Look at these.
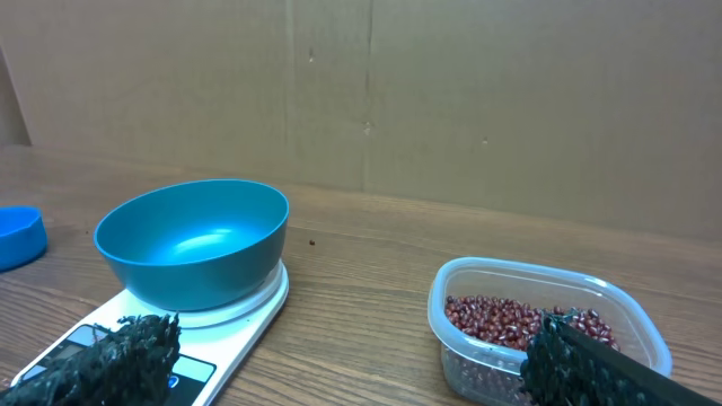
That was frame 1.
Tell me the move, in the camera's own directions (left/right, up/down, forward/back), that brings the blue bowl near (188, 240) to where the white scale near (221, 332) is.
Right 2.7 in, down 2.7 in, back 3.4 in
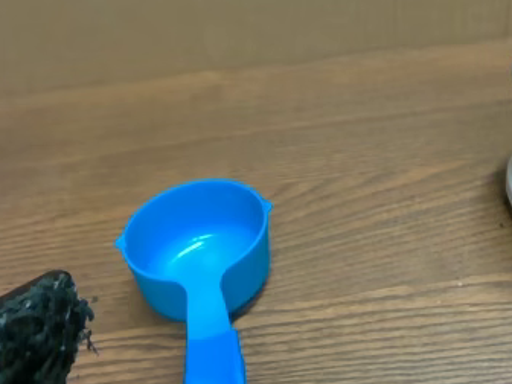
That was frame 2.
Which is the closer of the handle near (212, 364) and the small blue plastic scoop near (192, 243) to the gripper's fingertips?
The handle
